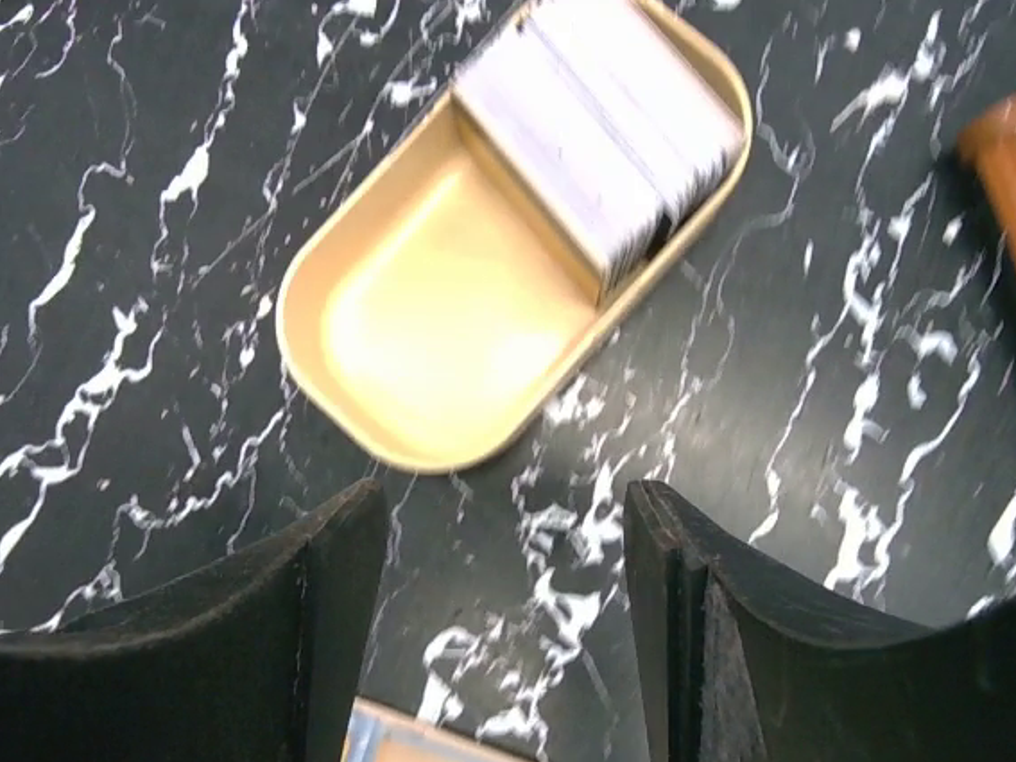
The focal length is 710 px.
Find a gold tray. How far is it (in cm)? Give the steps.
Position in the image: (436, 316)
Edge pixels: (412, 131), (618, 320)
Size in the image = sqrt((618 - 412)^2 + (320 - 131)^2) = 280 px
Actual size: about 10.3 cm
Depth = focal length * actual size / size in the image = 710 * 10.3 / 280 = 26.1 cm
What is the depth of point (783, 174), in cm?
29.0
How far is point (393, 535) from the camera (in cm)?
28.8
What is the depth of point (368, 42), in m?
0.304
